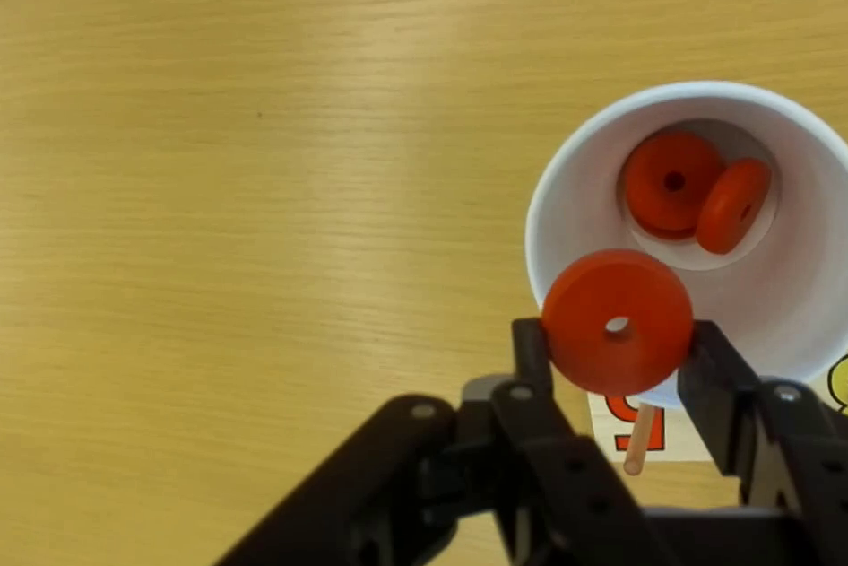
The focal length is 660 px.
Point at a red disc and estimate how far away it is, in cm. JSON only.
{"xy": [615, 308], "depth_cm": 16.0}
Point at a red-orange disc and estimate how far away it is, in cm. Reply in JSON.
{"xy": [739, 194], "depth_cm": 23.0}
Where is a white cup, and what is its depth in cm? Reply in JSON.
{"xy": [786, 292], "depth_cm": 20.6}
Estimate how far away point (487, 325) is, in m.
0.314
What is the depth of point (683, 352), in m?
0.163
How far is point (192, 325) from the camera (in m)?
0.372
